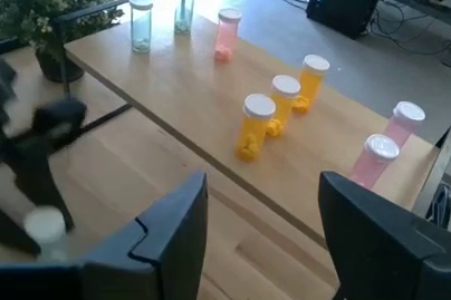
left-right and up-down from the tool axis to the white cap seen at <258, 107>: Right by 1 cm and down by 4 cm
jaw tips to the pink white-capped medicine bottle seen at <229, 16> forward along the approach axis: 33 cm
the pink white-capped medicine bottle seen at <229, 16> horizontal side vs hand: Left
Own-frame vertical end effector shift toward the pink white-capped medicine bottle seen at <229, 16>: Up
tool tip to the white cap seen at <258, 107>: 19 cm
